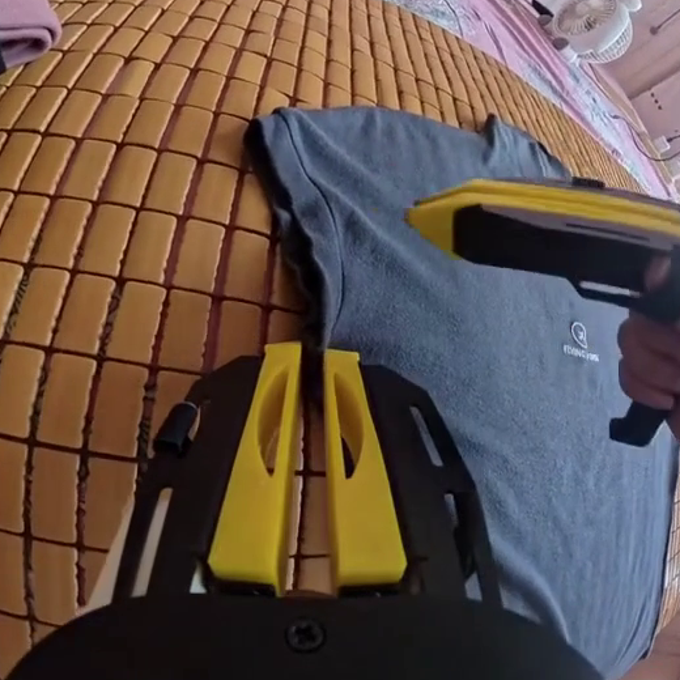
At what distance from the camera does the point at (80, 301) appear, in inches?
5.5 inches.
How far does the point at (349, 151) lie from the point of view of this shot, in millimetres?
229 millimetres.
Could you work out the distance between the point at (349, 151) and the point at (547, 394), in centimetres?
22.8 centimetres.
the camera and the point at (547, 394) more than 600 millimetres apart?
Nope.
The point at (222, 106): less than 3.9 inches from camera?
Nope.
